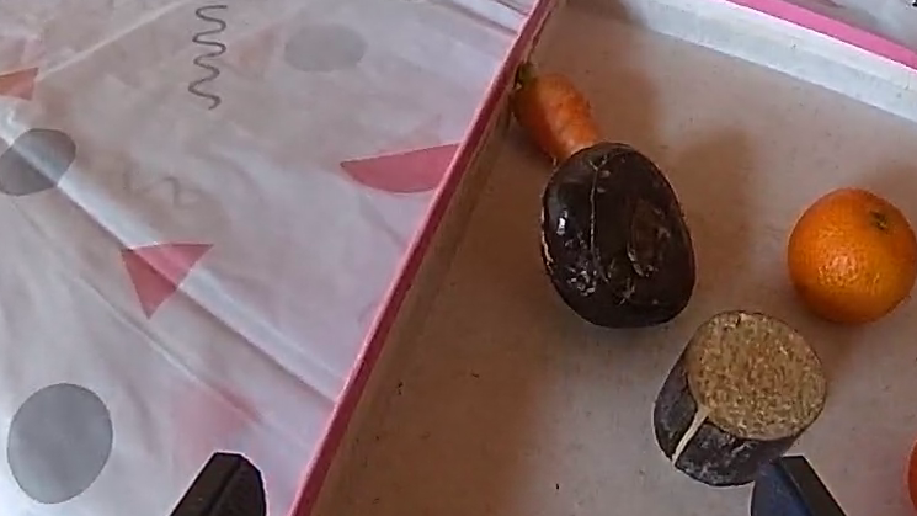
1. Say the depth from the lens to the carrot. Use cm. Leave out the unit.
23
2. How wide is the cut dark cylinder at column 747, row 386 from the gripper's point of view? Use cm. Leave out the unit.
4
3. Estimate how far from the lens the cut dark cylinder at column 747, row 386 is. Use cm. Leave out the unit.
16
